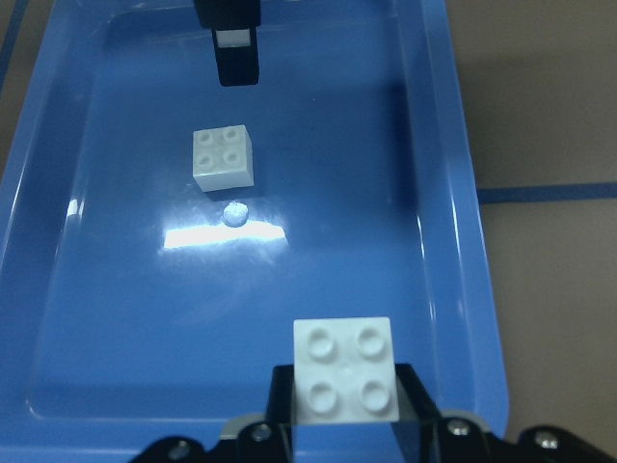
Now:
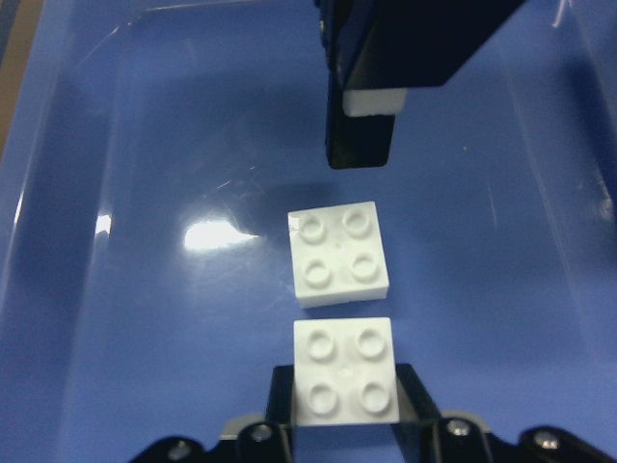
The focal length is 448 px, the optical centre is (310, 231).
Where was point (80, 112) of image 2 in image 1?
[74, 79]
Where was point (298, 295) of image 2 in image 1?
[194, 175]
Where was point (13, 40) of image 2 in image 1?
[31, 36]
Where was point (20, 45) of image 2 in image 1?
[36, 40]
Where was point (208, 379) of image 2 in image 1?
[146, 230]
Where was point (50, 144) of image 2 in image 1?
[55, 96]
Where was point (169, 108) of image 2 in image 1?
[131, 78]
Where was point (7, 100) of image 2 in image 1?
[27, 75]
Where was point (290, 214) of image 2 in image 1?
[194, 132]
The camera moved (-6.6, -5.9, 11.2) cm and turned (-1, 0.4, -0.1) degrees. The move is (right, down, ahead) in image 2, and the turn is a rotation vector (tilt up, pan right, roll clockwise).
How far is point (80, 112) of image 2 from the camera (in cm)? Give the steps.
In image 1: (74, 79)
Lens distortion: small
Corrected for the turn = (74, 79) rotated by (1, -0.4, 0.1) degrees = (69, 69)
Disparity in y = 69 − 112 = -43 px
Pixels from centre = 69 − 231 = -162 px
Depth = (focal length × move down − pixels from centre × move ahead) ÷ disparity = (448 × (-5.9) − (-162) × 11.2) ÷ (-43) = (-2643.2 − (-1814.4)) ÷ (-43) = -828.8 ÷ (-43) = 19.3 cm
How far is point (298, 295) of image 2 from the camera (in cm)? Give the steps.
In image 1: (194, 175)
Lens distortion: small
Corrected for the turn = (194, 175) rotated by (1, -0.4, 0.1) degrees = (190, 167)
Disparity in y = 167 − 295 = -128 px
Pixels from centre = 167 − 231 = -64 px
Depth = (focal length × move down − pixels from centre × move ahead) ÷ disparity = (448 × (-5.9) − (-64) × 11.2) ÷ (-128) = (-2643.2 − (-716.8)) ÷ (-128) = -1926.4 ÷ (-128) = 15.1 cm
